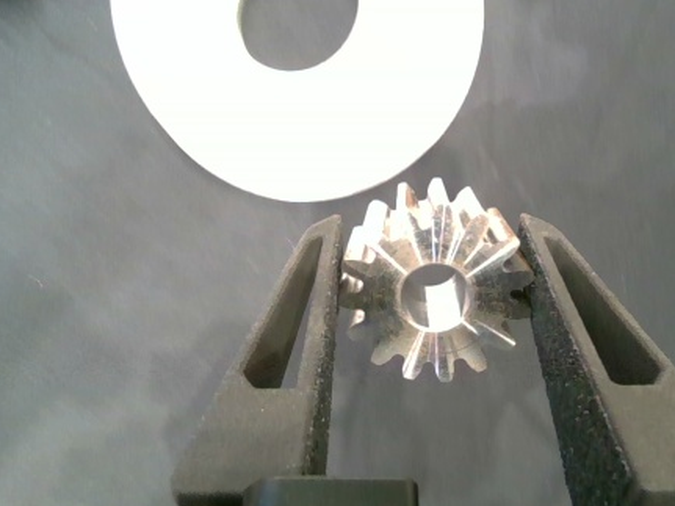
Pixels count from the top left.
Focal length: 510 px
I'd like to know which is nearer the camera: point column 27, row 299 or the held gear at column 433, row 301. Pretty sure it's the held gear at column 433, row 301.
How far are point column 295, row 423 and the held gear at column 433, row 301 from each other? My estimate is 0.05 m.
How much distance separates the camera from point column 484, row 135? It's 0.19 m away.
Would you say point column 581, row 240 is behind point column 318, row 227, depth-wise, from the camera's view? Yep
